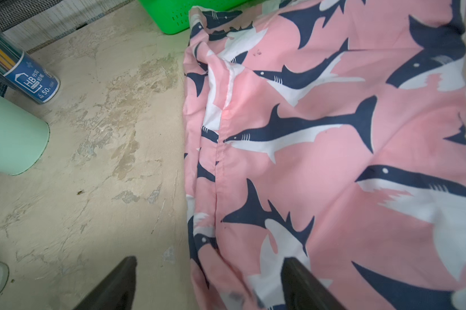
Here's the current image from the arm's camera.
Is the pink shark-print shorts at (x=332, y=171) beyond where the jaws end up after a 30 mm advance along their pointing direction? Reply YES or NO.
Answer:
YES
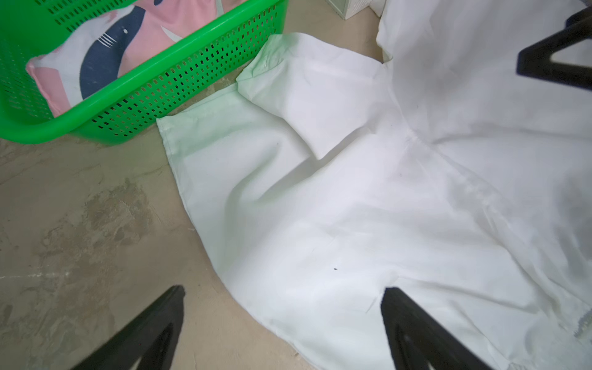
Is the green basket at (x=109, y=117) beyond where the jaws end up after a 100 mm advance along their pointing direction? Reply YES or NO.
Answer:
YES
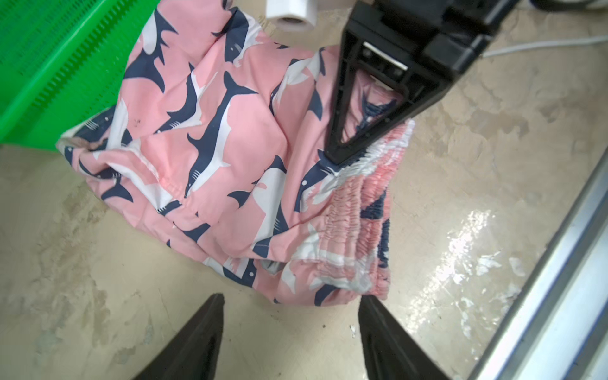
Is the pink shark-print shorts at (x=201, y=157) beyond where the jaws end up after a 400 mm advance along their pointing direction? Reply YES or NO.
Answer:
NO
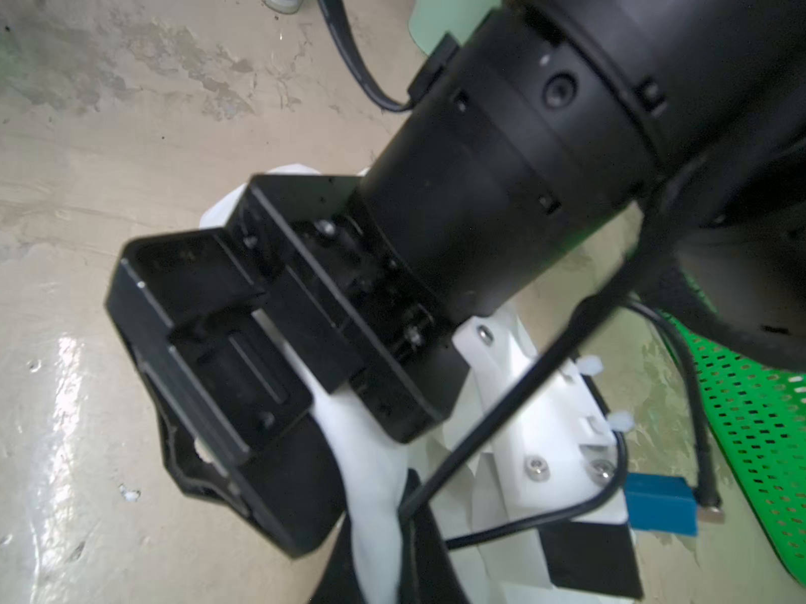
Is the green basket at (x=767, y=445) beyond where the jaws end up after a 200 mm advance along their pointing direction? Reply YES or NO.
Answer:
NO
